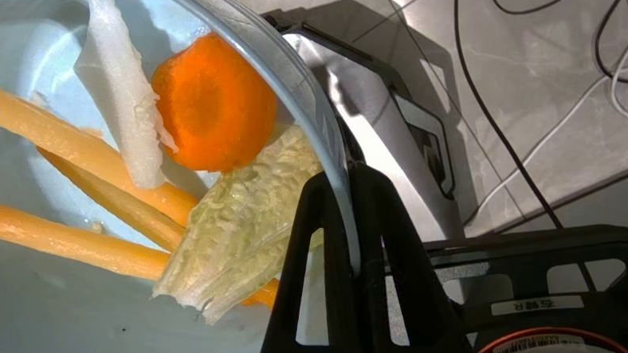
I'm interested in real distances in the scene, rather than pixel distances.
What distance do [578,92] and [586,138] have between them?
0.336 ft

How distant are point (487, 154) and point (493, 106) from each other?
110 millimetres

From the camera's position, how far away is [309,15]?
1.018 m

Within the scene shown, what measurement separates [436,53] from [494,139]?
0.738ft

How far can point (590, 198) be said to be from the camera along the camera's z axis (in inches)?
42.70

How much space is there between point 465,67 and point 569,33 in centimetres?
19.2

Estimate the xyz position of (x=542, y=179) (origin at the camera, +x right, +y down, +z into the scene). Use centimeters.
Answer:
(49.5, 0.8, 111.0)

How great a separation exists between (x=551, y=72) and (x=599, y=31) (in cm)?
10.4

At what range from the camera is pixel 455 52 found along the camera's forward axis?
101.0 cm

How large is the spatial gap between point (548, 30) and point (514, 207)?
389 millimetres

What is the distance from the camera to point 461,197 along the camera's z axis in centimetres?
115.2

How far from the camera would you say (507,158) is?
109.7 centimetres

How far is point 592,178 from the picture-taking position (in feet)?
3.574

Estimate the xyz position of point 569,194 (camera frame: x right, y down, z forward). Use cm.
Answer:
(55.7, 4.1, 111.4)

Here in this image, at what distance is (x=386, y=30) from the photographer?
3.314 feet

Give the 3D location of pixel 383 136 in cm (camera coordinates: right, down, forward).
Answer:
(11.6, -6.5, 85.5)

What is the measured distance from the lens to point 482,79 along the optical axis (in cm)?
102.7

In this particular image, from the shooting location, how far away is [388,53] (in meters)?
1.030
